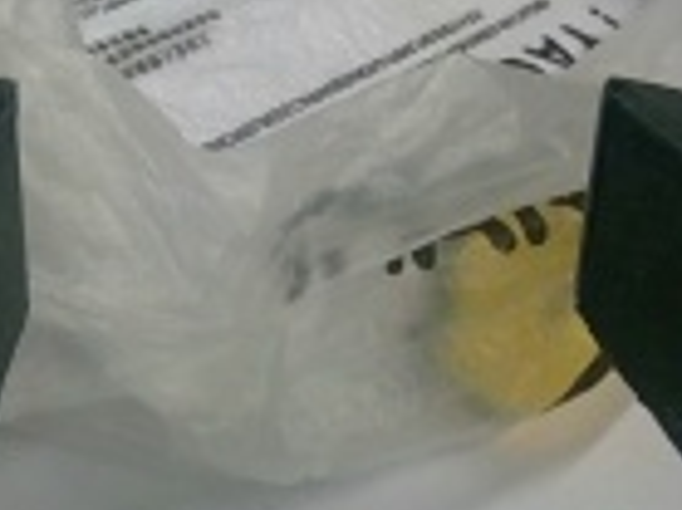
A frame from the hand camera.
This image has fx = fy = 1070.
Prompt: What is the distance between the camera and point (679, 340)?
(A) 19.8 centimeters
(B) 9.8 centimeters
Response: B

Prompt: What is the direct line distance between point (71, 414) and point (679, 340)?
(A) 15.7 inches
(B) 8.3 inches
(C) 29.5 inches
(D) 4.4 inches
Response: D

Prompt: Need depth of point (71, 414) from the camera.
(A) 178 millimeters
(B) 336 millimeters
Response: A

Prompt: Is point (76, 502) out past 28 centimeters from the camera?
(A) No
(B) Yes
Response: A

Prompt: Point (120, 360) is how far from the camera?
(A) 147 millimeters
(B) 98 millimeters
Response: A

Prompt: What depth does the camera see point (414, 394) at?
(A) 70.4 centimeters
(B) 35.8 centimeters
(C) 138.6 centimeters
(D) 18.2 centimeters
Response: D

